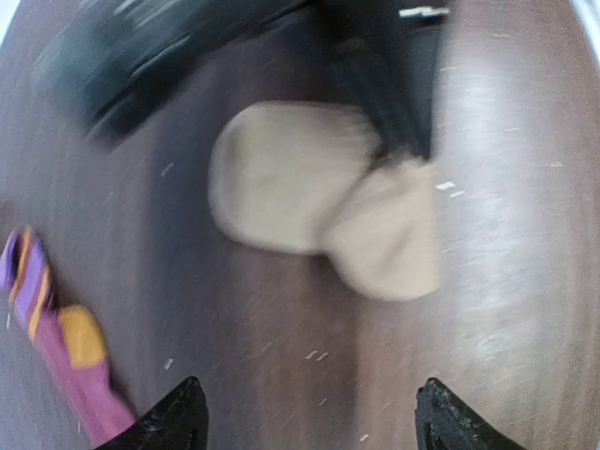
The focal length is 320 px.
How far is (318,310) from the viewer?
16.0cm

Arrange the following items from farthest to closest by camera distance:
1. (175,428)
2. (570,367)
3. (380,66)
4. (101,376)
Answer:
(101,376) > (570,367) > (380,66) > (175,428)

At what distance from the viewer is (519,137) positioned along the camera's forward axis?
14.1 cm

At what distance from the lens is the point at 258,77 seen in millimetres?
173

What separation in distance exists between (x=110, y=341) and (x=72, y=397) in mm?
90

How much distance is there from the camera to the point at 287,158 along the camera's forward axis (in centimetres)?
16.6

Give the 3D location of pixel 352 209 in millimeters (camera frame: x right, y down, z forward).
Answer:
(20, -11, 141)

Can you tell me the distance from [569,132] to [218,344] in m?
0.24

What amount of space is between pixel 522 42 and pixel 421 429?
0.704ft

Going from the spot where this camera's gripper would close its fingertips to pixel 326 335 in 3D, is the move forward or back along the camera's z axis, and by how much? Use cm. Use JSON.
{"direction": "forward", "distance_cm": 6.5}

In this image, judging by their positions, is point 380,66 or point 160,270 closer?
point 380,66

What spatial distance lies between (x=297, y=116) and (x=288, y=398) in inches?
6.19

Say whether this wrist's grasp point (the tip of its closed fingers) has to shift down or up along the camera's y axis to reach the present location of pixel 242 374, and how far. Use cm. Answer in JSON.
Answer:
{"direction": "down", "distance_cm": 2.7}

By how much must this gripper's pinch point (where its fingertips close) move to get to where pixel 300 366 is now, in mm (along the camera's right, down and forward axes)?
(-5, 18, 67)

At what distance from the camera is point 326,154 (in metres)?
0.16

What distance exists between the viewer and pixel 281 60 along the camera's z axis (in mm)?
170

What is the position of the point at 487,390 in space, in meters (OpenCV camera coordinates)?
(0.097, 0.085, 0.139)

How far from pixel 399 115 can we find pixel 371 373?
0.12 metres

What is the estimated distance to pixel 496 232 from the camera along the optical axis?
0.14 meters

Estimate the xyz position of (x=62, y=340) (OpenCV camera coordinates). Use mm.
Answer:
(-191, 83, 185)

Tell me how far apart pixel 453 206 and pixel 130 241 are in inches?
7.66

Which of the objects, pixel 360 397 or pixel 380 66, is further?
pixel 360 397

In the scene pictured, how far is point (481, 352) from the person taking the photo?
0.14m

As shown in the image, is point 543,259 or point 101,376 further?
point 101,376

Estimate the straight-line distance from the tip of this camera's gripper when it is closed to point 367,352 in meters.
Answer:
0.07

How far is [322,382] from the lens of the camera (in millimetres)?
157

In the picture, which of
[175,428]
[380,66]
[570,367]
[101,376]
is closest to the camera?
[175,428]
